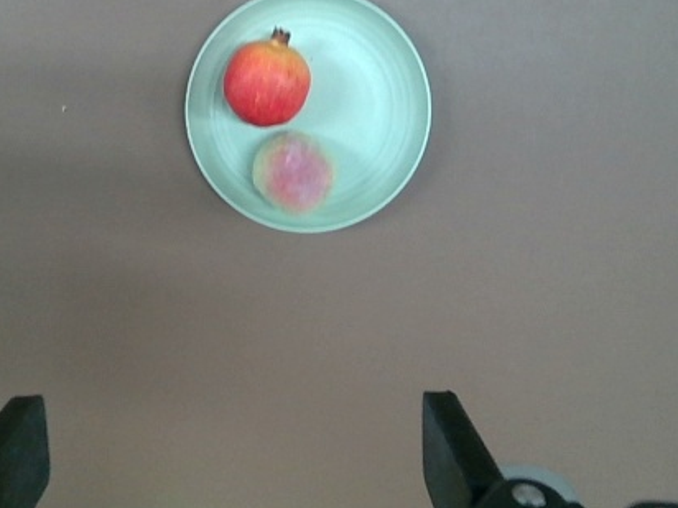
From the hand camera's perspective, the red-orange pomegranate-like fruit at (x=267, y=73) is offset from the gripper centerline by 10.0 centimeters up.
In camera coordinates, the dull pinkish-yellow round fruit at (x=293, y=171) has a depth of 56.4 centimeters.
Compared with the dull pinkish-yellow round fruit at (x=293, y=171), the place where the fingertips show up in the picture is lower.
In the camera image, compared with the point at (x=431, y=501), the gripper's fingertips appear higher.
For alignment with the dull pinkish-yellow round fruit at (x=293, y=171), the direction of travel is right.
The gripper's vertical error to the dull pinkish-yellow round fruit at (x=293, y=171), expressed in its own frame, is 1.5 centimeters up.
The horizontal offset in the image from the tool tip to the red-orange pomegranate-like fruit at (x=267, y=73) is 0.6 centimeters to the right.
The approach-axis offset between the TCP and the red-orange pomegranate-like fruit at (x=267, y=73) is 38.9 centimeters.
